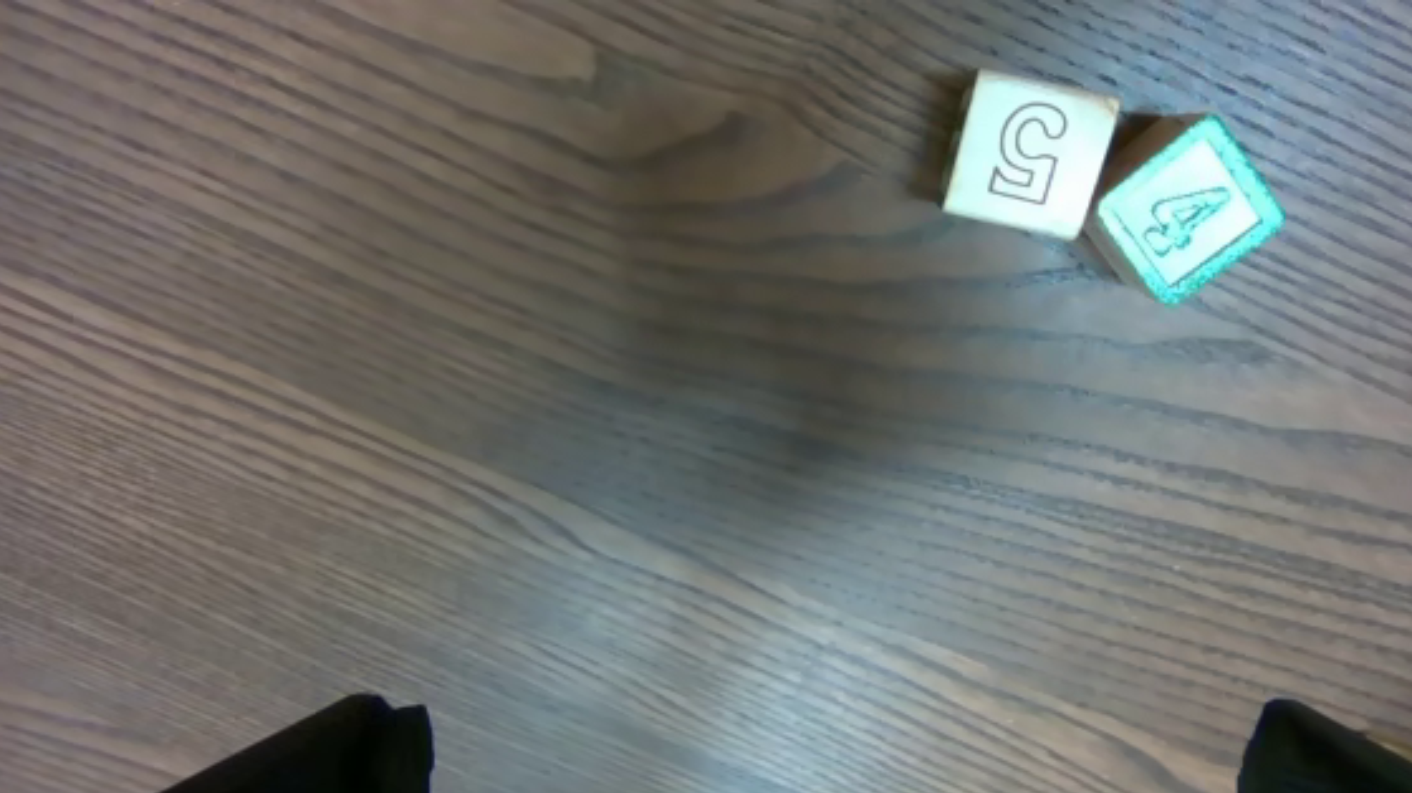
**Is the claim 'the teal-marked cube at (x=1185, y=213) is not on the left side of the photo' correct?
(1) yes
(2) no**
(1)

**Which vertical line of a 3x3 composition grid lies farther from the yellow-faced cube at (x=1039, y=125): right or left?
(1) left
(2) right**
(1)

